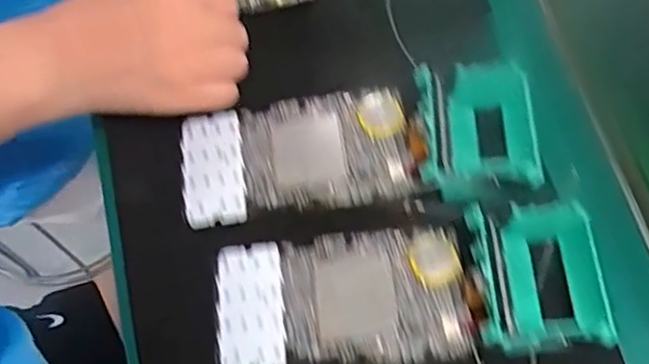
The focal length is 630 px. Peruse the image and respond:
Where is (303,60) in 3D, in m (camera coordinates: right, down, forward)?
(-0.015, -0.089, 0.462)

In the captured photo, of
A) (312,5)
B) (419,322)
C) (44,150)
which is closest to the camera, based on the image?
(419,322)

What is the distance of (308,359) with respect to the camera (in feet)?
1.05

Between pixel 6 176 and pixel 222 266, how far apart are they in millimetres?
318

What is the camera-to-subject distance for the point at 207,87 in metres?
0.35

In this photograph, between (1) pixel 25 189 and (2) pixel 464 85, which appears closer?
(2) pixel 464 85

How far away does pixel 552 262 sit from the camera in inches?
13.83

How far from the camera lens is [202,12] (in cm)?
33.4

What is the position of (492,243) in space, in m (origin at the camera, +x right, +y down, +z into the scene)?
(0.086, 0.032, 0.328)

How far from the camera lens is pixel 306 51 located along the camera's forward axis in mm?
453

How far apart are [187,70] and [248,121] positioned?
52 millimetres

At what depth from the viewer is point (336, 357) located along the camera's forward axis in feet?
1.05

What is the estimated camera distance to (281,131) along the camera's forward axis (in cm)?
36.9

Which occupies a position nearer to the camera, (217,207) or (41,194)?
(217,207)

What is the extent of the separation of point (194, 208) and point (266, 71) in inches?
5.63

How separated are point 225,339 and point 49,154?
31.7cm

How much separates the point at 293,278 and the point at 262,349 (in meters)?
0.04

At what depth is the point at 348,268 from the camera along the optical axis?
20.49 inches

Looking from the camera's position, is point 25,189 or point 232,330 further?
point 25,189

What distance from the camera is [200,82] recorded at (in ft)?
1.12

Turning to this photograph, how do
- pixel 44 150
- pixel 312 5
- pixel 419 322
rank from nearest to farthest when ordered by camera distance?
1. pixel 419 322
2. pixel 312 5
3. pixel 44 150

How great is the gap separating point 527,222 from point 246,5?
0.22m

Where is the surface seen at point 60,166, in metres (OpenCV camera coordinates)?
(-0.239, -0.014, 0.564)
